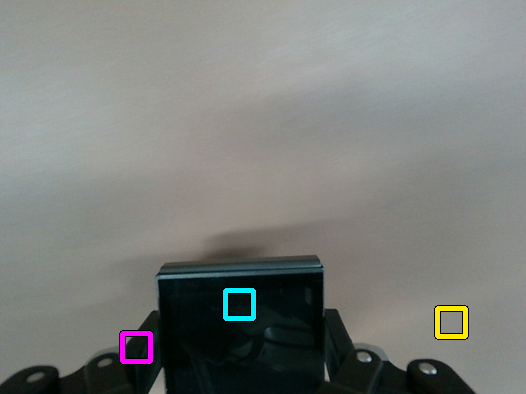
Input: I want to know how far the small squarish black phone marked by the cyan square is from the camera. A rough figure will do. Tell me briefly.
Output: Depth: 13 centimetres.
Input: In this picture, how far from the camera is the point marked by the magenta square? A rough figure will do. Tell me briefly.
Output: Roughly 12 centimetres.
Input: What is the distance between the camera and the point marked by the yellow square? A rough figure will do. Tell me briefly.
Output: Maybe 23 centimetres.
